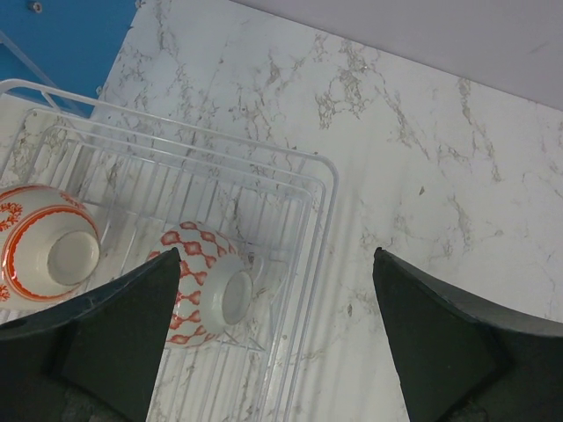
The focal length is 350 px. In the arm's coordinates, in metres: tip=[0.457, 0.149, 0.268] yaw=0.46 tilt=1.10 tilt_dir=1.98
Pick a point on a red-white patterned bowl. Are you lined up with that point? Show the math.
Red-white patterned bowl: at (214, 294)
Where the gripper would land, going straight down: (256, 279)
Gap right in the picture ~ -0.038 m
Gap up in the picture ~ -0.015 m
Picture right, in the arm's axes = (cos(yaw), sin(yaw)) = (cos(0.46), sin(0.46)) = (0.896, 0.444)
Picture up, in the arm's axes = (-sin(yaw), cos(yaw)) = (-0.444, 0.896)
Move = gap right * picture right + gap up * picture up = -0.038 * (0.896, 0.444) + (-0.015) * (-0.444, 0.896) = (-0.027, -0.030) m
Target = tip + move = (0.457, 0.149) + (-0.027, -0.030) = (0.430, 0.119) m
Length of the move = sqrt((-0.027)**2 + (-0.030)**2) = 0.040 m
Lined up (within 0.02 m)? 0.040 >= 0.02, so no
